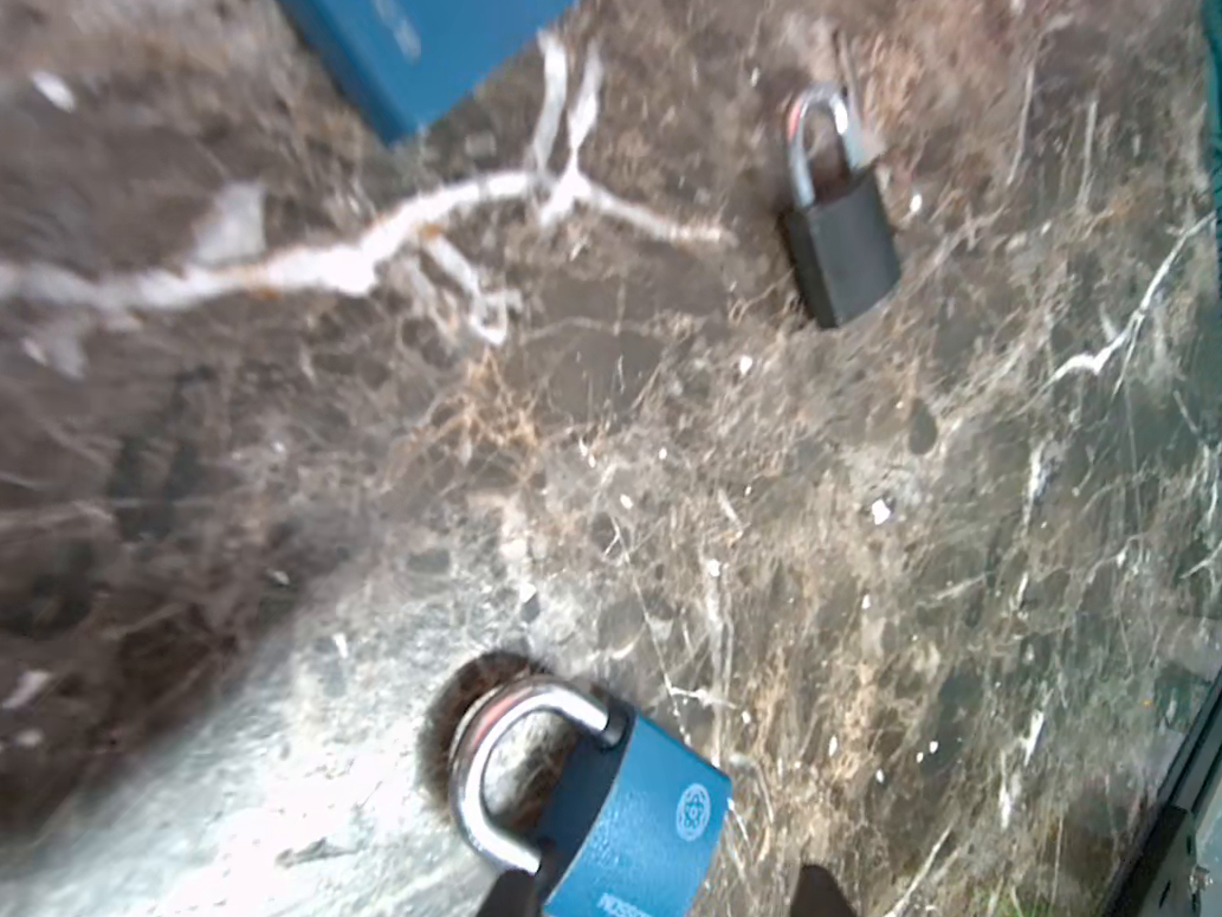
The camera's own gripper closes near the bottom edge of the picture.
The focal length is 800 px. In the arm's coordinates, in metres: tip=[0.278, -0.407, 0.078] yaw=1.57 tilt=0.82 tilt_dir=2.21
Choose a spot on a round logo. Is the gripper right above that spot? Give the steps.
Round logo: at (696, 801)
Spot straight below the gripper: (420, 764)
Error right in the picture ≈ 0.053 m
Error up in the picture ≈ -0.017 m
Picture right, in the arm's axes = (cos(yaw), sin(yaw)) = (cos(1.57), sin(1.57)) = (0.001, 1.000)
Picture up, in the arm's axes = (-sin(yaw), cos(yaw)) = (-1.000, 0.001)
Move = error right * picture right + error up * picture up = 0.053 * (0.001, 1.000) + (-0.017) * (-1.000, 0.001) = (0.017, 0.053) m
Target = tip + move = (0.278, -0.407) + (0.017, 0.053) = (0.295, -0.354) m
Distance to move = sqrt(0.017^2 + 0.053^2) = 0.056 m
Lined up (within 0.02 m)? 0.056 >= 0.02, so no
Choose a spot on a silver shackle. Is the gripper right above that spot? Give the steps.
Silver shackle: at (523, 698)
Spot straight below the gripper: (420, 764)
Error right in the picture ≈ 0.016 m
Error up in the picture ≈ 0.009 m
Picture right, in the arm's axes = (cos(yaw), sin(yaw)) = (cos(1.57), sin(1.57)) = (0.001, 1.000)
Picture up, in the arm's axes = (-sin(yaw), cos(yaw)) = (-1.000, 0.001)
Move = error right * picture right + error up * picture up = 0.016 * (0.001, 1.000) + 0.009 * (-1.000, 0.001) = (-0.009, 0.016) m
Target = tip + move = (0.278, -0.407) + (-0.009, 0.016) = (0.269, -0.391) m
Distance to move = sqrt((-0.009)^2 + 0.016^2) = 0.018 m
Lined up (within 0.02 m)? 0.018 < 0.02, so yes
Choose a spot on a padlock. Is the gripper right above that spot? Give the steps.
Padlock: at (618, 851)
Spot straight below the gripper: (420, 764)
Error right in the picture ≈ 0.032 m
Error up in the picture ≈ -0.020 m
Picture right, in the arm's axes = (cos(yaw), sin(yaw)) = (cos(1.57), sin(1.57)) = (0.001, 1.000)
Picture up, in the arm's axes = (-sin(yaw), cos(yaw)) = (-1.000, 0.001)
Move = error right * picture right + error up * picture up = 0.032 * (0.001, 1.000) + (-0.020) * (-1.000, 0.001) = (0.020, 0.032) m
Target = tip + move = (0.278, -0.407) + (0.020, 0.032) = (0.298, -0.375) m
Distance to move = sqrt(0.020^2 + 0.032^2) = 0.038 m
Lined up (within 0.02 m)? 0.038 >= 0.02, so no
